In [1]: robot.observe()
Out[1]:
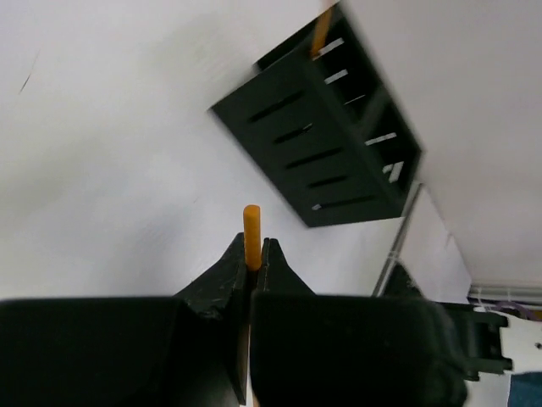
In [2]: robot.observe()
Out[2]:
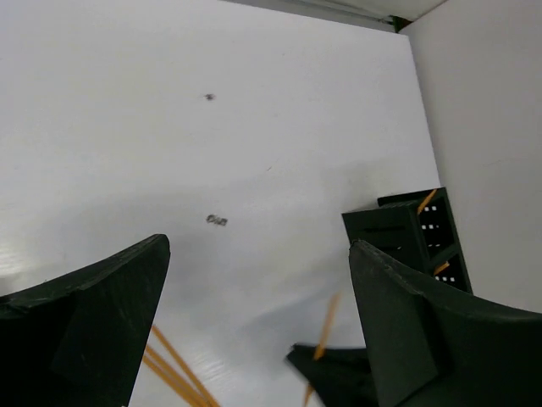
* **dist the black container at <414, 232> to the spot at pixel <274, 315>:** 227 mm
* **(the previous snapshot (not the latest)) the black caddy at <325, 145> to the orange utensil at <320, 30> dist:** 95 mm
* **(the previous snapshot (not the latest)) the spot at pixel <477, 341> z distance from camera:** 383 mm
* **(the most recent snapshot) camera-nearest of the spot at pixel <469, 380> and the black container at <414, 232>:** The spot at pixel <469, 380>
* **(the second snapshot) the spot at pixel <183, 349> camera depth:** 394 mm
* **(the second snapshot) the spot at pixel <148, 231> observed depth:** 388 mm
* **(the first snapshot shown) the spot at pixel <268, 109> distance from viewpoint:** 309 mm
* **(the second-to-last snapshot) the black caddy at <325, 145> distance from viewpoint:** 307 mm
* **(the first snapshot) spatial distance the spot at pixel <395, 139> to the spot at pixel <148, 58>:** 272 mm
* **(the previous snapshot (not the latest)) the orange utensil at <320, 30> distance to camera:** 260 mm
